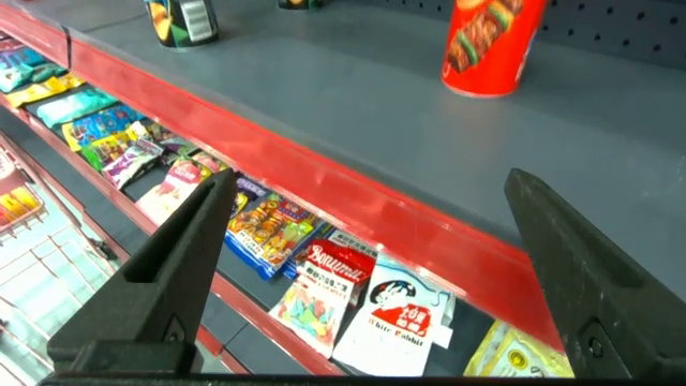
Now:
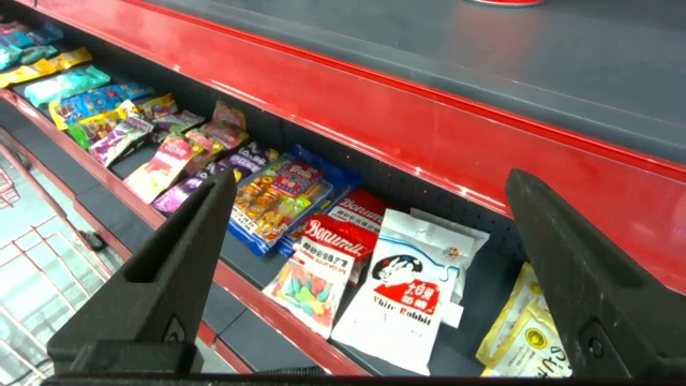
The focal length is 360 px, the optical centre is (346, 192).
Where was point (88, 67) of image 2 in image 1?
hidden
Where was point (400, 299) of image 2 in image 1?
[395, 322]
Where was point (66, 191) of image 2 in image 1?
[75, 203]
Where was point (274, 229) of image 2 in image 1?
[280, 254]
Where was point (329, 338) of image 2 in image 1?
[331, 357]
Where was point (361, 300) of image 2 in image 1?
[360, 322]
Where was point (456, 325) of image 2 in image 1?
[446, 346]
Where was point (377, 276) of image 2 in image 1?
[375, 300]
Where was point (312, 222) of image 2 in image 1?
[314, 247]
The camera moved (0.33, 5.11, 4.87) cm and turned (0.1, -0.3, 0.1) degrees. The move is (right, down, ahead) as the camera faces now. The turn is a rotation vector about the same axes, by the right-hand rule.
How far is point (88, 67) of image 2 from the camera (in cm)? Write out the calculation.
Same point in image 1: hidden, so can't triangulate
Depth by eye ≈ 114.7 cm
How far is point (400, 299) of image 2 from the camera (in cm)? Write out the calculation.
Same point in image 1: (395, 322)
Lens distortion: small
Without the rotation = (395, 322) rotated by (-0.1, 0.3, -0.1) degrees = (397, 323)
Parallax in y = 323 − 299 = 24 px
Pixels from centre = 323 − 192 = 131 px
Depth = (focal length × move down − pixels from centre × move ahead) ÷ parallax = (360 × 5.11 − 131 × 4.87) ÷ 24 = (1839.6 − 637.97) ÷ 24 = 1201.63 ÷ 24 = 50.1 cm
